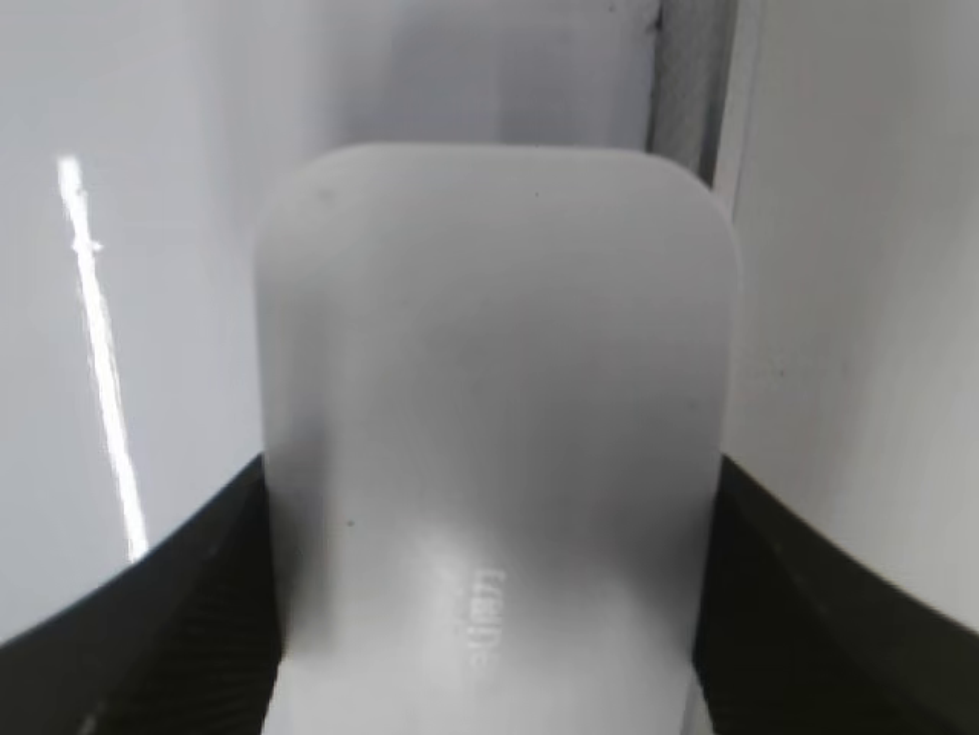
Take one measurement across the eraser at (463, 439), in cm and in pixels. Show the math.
Actual span ≈ 6.1 cm
Opposite edges: (265, 439), (719, 439)
Span in the image = 719 − 265 = 454 px
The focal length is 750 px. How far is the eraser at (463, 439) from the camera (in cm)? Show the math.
Distance from the camera = focal length × actual span ÷ span in the image = 750 × 6.1 ÷ 454 = 10.1 cm
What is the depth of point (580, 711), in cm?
11.2
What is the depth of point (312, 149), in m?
0.17
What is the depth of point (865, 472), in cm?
18.1
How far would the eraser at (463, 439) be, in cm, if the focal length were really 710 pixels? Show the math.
Distance from the camera = focal length × actual span ÷ span in the image = 710 × 6.1 ÷ 454 = 9.5 cm
